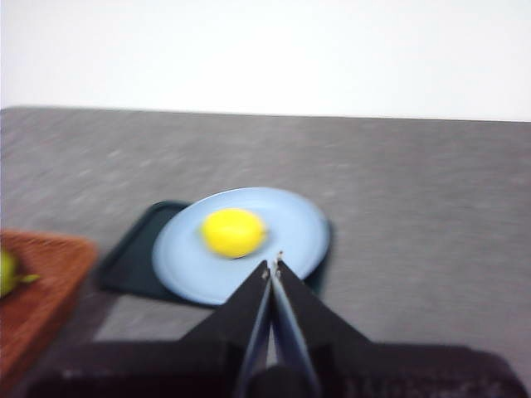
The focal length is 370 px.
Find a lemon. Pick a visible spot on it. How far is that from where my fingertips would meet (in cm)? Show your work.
Where the fingertips would meet: at (275, 287), depth: about 12.3 cm
Lemon: at (233, 232), depth: about 41.5 cm
Forward = object depth - fingertip depth = 41.5 - 12.3 = 29.2 cm
Right of the fingertips: about -4.4 cm
Down from the fingertips: about 0.9 cm
Distance = sqrt(forward^2 + right^2 + down^2) = sqrt(29.2^2 + (-4.4)^2 + 0.9^2) = 29.5 cm
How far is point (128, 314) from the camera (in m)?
0.401
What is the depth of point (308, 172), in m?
0.607
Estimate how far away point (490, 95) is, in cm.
69.9
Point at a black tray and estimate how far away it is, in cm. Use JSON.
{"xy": [126, 271], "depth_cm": 44.5}
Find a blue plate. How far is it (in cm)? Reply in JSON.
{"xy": [203, 277], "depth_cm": 42.3}
